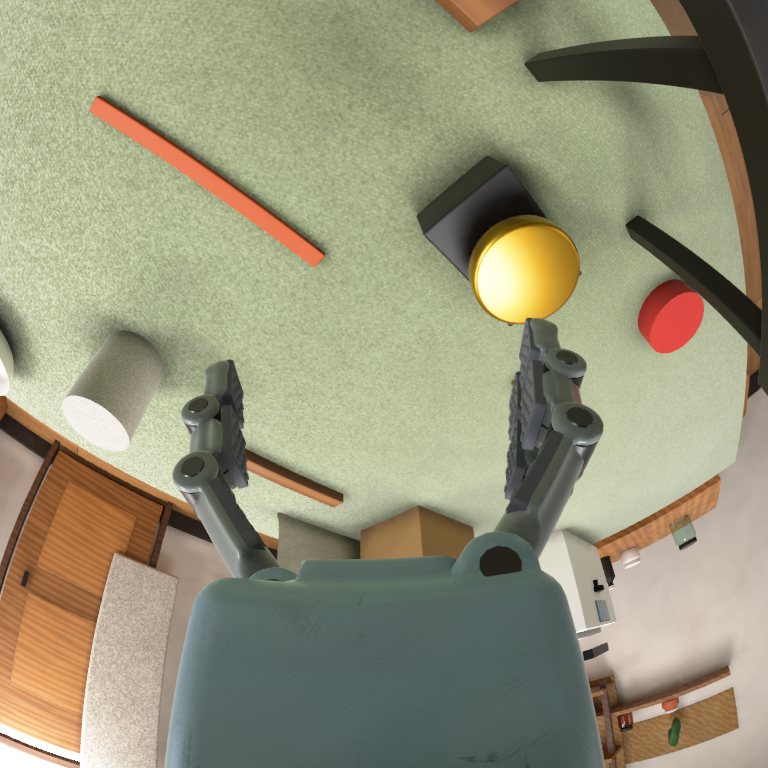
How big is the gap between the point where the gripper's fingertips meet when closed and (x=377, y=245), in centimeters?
22.2

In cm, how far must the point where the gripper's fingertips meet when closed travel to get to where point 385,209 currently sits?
22.0

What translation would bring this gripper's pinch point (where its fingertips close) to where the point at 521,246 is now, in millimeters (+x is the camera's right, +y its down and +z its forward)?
(100, -91, 82)

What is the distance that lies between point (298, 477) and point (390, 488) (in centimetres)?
16.9

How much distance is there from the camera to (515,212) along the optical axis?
0.825 feet

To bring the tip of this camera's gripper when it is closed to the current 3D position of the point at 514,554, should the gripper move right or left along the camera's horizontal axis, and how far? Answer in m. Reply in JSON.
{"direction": "right", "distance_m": 0.026}

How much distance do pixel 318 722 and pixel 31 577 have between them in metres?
2.961

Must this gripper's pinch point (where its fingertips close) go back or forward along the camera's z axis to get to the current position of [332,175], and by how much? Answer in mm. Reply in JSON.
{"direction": "forward", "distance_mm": 131}

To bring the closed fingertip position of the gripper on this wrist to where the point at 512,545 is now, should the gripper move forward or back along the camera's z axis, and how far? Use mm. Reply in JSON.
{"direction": "back", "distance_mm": 88}

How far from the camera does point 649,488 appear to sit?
754mm

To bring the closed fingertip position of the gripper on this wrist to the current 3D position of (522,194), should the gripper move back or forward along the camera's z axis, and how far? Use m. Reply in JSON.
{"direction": "forward", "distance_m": 0.095}

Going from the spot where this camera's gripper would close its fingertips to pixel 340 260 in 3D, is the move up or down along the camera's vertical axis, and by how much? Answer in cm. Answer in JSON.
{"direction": "up", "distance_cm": 11.6}

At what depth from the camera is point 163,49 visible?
0.169 m

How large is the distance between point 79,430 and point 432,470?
544 millimetres

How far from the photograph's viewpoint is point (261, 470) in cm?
55.6

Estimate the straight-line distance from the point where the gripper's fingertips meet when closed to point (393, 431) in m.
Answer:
0.384

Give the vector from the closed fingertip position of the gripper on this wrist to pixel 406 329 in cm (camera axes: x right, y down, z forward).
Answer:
(2.8, -5.5, 25.2)

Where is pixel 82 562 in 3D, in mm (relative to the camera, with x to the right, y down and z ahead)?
(-2137, 1265, 1664)

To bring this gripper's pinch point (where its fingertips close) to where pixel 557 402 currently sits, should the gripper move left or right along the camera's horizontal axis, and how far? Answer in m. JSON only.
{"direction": "right", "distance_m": 0.051}

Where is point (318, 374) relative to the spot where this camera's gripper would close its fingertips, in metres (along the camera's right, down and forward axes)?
(-0.079, -0.006, 0.295)
